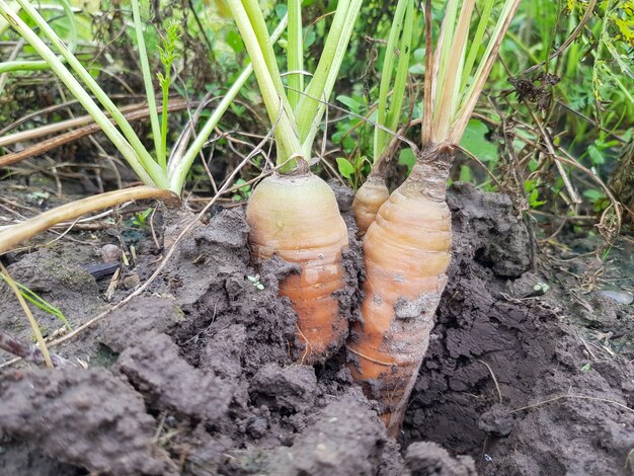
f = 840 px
narrower than 3 cm, the orange carrot root near 402,288?
A: Yes
B: No
Answer: B: No
Roughly how long would you say the orange carrot root near 402,288 is?
A: 7.8 cm
B: 15.7 cm
Answer: B: 15.7 cm
